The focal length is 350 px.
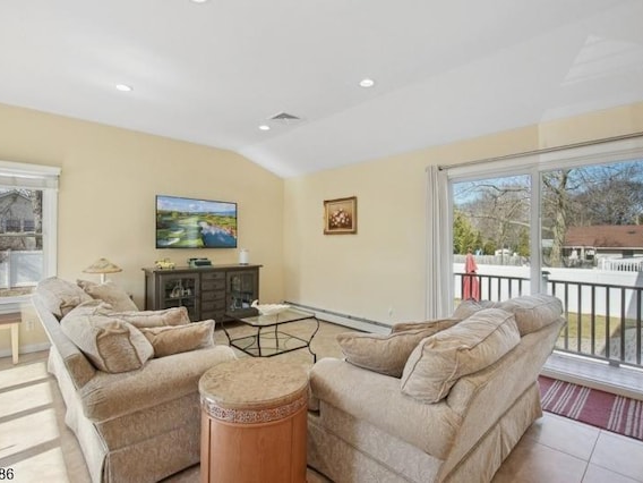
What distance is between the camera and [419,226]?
452cm

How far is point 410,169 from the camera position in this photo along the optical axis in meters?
4.64

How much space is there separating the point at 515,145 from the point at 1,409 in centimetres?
514

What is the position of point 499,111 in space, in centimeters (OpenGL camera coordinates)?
(178, 129, -355)

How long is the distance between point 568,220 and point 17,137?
19.6 feet

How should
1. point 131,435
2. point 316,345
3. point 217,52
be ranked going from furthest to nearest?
point 316,345 > point 217,52 > point 131,435

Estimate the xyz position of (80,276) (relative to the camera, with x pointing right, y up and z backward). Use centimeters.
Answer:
(-303, -43, -437)

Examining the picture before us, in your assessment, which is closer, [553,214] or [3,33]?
[3,33]

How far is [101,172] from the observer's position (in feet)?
14.8

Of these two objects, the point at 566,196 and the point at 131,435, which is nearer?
the point at 131,435

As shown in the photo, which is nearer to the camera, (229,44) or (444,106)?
(229,44)

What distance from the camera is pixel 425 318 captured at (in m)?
4.36

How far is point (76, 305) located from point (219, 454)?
1.81 m

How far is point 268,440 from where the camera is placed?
5.02 feet

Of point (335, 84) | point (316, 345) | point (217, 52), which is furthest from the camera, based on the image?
point (316, 345)

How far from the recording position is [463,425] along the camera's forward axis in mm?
1438

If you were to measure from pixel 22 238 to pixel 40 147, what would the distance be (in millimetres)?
1085

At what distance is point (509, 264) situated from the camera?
3.94 m

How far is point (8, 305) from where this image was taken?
155 inches

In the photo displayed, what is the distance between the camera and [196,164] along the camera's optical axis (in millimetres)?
5421

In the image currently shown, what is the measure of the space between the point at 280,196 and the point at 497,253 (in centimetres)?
385

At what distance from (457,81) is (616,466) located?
308cm

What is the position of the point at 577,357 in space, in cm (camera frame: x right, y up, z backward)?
(263, -119, -367)
